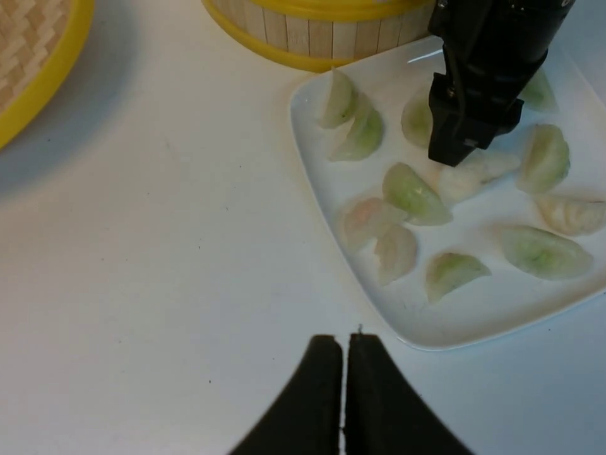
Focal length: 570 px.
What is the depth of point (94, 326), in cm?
38.2
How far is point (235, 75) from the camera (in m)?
0.46
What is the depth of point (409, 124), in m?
0.43
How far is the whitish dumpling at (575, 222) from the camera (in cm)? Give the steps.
True size ~ 2.5 cm
Edges: (574, 235), (577, 200)
Apparent size = sqrt((577 - 574)**2 + (235 - 200)**2) = 35 px
Depth = focal length * true size / apparent size = 570 * 2.5 / 35 = 40.7 cm
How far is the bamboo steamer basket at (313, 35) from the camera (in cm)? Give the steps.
True size ~ 15.8 cm
Edges: (230, 36), (425, 36)
Apparent size = 425 - 230 = 195 px
Depth = focal length * true size / apparent size = 570 * 15.8 / 195 = 46.2 cm
